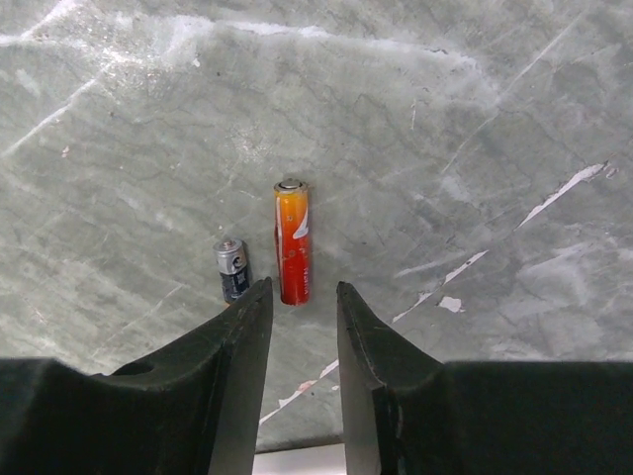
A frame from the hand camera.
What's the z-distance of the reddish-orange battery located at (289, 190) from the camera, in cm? 13 centimeters.
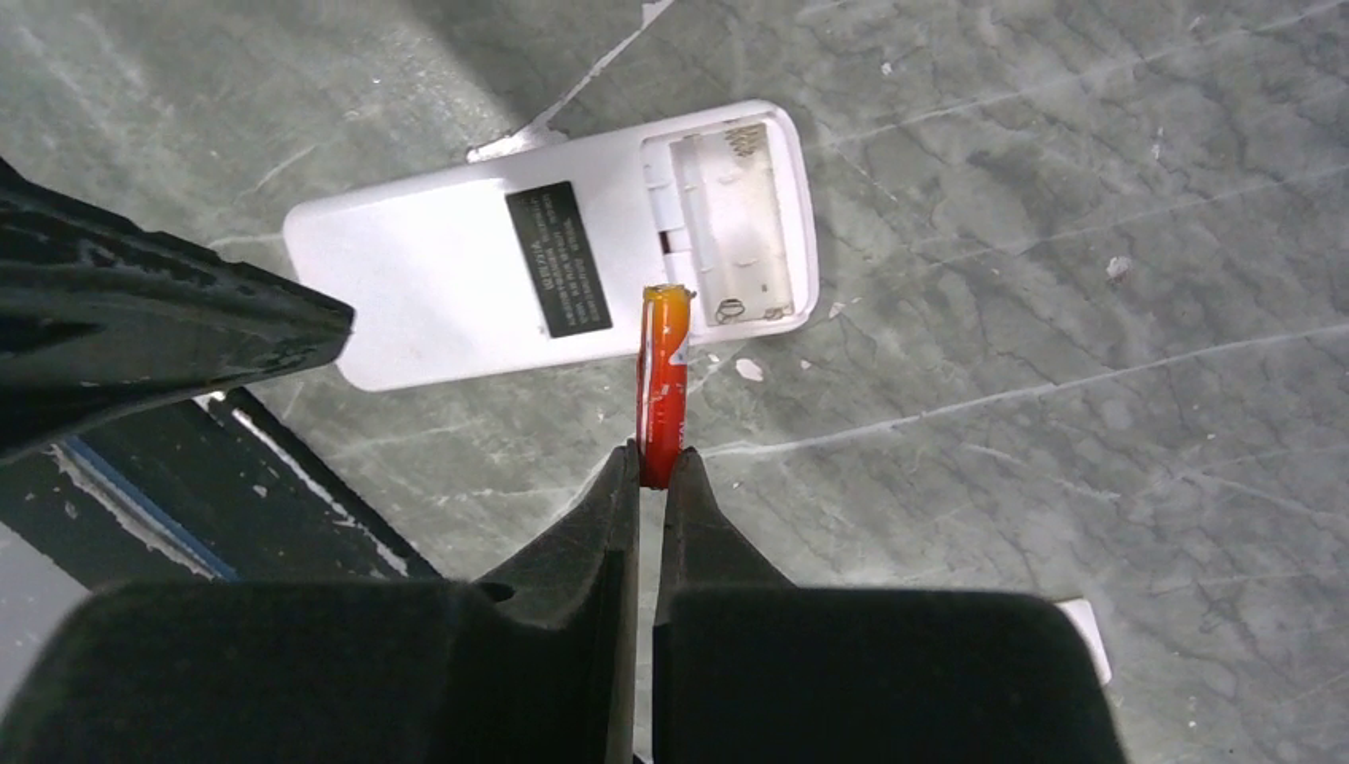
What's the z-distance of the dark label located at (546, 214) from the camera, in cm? 16 centimeters.
